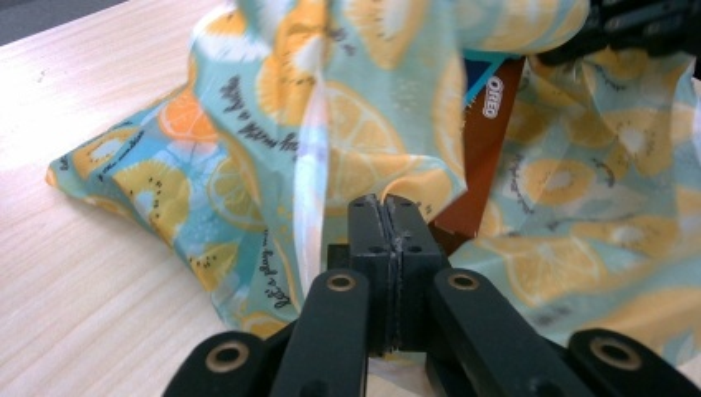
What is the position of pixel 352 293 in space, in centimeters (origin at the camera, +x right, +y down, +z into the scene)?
(0.0, 1.7, 6.6)

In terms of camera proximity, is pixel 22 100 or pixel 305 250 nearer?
pixel 305 250

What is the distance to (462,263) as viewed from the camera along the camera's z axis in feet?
0.618

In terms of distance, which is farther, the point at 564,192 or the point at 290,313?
the point at 564,192

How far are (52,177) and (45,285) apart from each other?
0.068 metres

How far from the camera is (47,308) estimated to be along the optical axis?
0.179 m

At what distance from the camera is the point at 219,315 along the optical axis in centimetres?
18.5

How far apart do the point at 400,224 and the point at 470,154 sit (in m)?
0.125

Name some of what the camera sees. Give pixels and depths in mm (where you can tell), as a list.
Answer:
- bag (346, 149)
- Oreo box (488, 139): 204 mm

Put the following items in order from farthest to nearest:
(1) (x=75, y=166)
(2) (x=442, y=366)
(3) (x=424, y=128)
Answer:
(1) (x=75, y=166)
(3) (x=424, y=128)
(2) (x=442, y=366)

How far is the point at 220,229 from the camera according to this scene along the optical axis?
0.608ft

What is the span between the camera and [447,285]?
69mm

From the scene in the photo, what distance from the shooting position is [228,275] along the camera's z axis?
182mm

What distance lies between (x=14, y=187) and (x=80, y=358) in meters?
0.115

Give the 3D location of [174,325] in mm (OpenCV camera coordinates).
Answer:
(-90, 65, 183)

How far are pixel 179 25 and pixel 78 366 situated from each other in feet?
0.870

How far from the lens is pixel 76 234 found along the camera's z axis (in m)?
0.200

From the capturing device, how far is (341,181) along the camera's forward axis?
12.2cm
